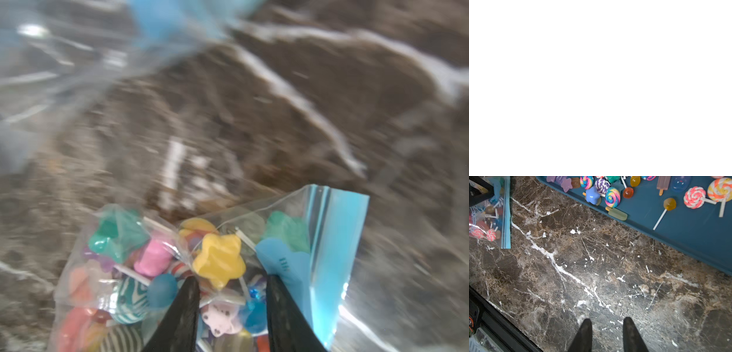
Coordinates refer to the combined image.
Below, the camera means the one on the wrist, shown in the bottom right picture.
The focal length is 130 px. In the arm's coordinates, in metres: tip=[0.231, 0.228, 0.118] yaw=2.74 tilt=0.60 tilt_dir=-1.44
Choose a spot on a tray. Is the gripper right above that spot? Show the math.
Tray: pixel (726, 246)
Where the gripper would land: (631, 288)
Error right in the image ≈ 0.114 m
Error up in the image ≈ 0.057 m
Image right, in the arm's axes = (cos(yaw), sin(yaw)) = (cos(2.74), sin(2.74)) = (-0.920, 0.391)
Image up, in the arm's axes = (-sin(yaw), cos(yaw)) = (-0.391, -0.920)
Move = error right × image right + error up × image up = 0.114 × (-0.920, 0.391) + 0.057 × (-0.391, -0.920) = (-0.127, -0.008) m
Goal = tip + move = (0.231, 0.228) + (-0.127, -0.008) = (0.104, 0.220) m
Length of the move = √((-0.127)² + (-0.008)²) = 0.127 m
Lined up (within 0.02 m)? 0.127 ≥ 0.02, so no
